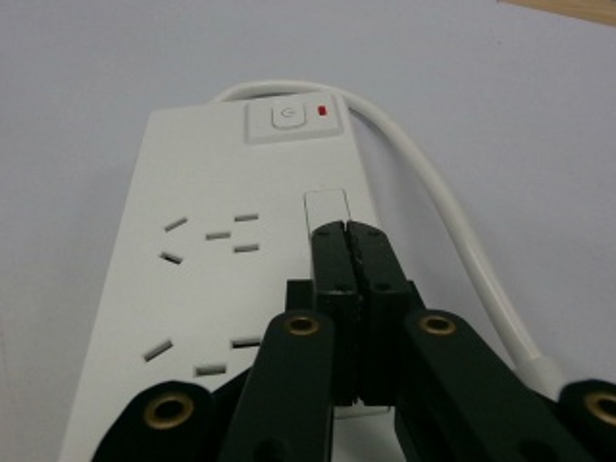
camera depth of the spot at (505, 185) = 17.2 centimeters
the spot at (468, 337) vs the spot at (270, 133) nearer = the spot at (468, 337)
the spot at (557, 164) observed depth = 17.8 centimeters
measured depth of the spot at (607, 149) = 18.3 centimeters
